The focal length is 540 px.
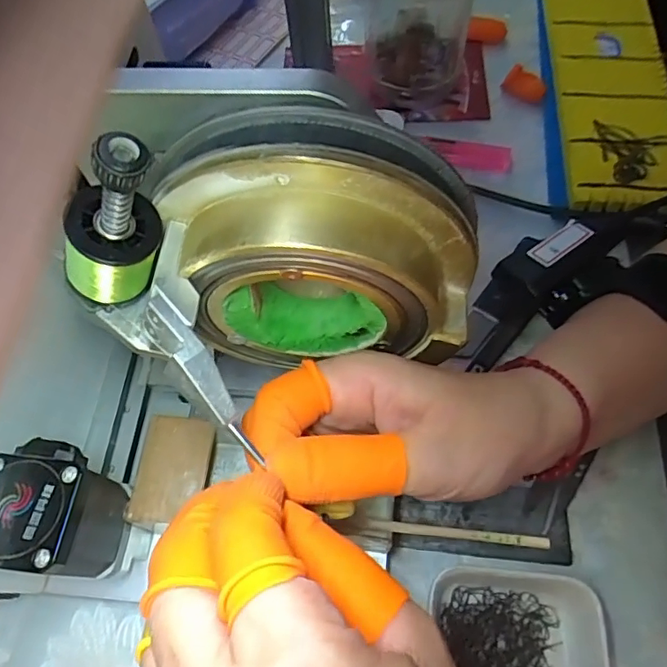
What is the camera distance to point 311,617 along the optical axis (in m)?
0.111

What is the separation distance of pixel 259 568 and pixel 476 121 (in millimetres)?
397

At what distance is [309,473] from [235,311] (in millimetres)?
66

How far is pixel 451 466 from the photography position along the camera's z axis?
173mm

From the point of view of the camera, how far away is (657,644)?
0.271 metres

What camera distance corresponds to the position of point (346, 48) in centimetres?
46.6

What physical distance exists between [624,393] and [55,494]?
228 mm

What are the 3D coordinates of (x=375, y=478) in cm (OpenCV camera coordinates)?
(1.3, 4.6, 17.1)

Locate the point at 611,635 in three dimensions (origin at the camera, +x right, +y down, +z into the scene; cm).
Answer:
(14.0, 15.2, 27.3)

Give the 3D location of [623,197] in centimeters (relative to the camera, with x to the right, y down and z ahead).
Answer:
(19.2, -9.0, 35.9)

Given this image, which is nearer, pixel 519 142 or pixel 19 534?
pixel 19 534

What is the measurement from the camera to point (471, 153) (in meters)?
0.403

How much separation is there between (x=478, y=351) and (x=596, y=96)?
21.6 cm

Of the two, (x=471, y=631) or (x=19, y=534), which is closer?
(x=19, y=534)

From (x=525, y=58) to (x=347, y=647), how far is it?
1.574 ft

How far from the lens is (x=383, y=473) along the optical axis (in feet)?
0.561

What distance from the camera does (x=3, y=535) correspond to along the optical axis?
205 mm

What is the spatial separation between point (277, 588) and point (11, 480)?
0.503ft

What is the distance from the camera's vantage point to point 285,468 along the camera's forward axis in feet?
0.546

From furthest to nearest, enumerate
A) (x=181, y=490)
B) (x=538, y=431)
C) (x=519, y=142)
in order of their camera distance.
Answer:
(x=519, y=142), (x=181, y=490), (x=538, y=431)

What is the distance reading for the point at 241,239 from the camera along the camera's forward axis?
0.159m

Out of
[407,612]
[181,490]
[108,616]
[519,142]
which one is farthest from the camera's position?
[519,142]

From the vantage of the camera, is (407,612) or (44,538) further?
(44,538)
